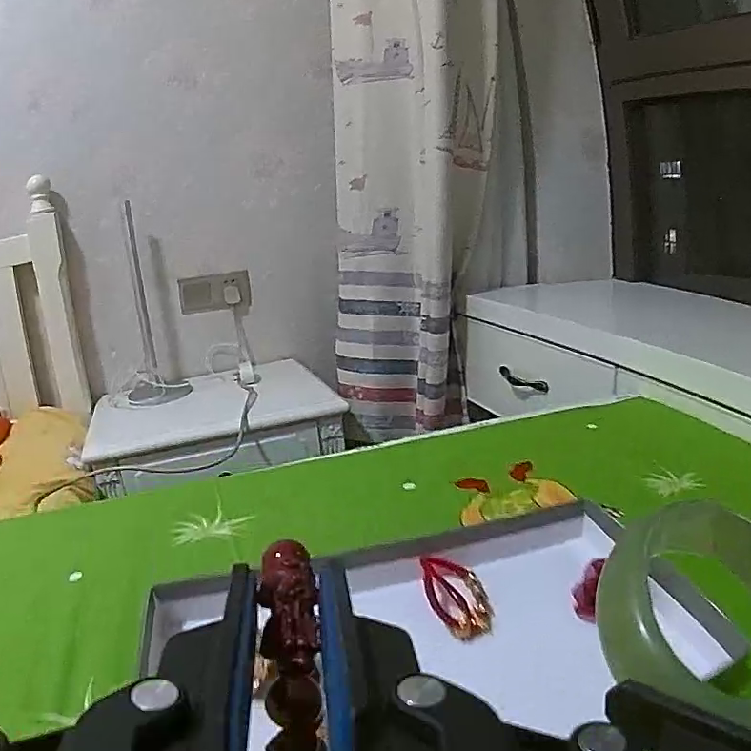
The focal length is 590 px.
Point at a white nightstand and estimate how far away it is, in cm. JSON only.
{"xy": [298, 415], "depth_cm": 112.3}
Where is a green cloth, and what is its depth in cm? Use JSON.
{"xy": [7, 629], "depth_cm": 34.4}
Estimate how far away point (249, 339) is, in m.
1.459
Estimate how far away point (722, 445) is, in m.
0.453
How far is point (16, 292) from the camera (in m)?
1.248
